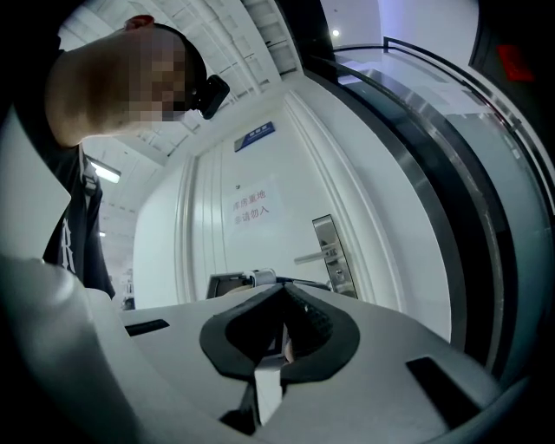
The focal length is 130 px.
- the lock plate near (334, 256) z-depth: 15.8in
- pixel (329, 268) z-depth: 15.7in
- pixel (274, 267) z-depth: 18.7in
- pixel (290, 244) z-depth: 18.8in
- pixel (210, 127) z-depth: 39.7in
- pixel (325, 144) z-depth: 18.7in
